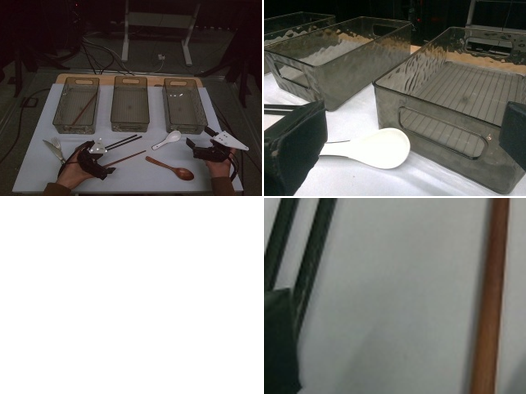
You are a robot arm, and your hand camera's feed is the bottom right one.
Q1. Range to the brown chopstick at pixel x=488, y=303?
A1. 12.8 cm.

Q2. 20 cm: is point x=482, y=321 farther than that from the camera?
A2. No.

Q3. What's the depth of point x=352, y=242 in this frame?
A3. 13.8 cm.

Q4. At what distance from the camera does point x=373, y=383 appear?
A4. 12.1 cm.

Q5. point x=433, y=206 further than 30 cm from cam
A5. No.

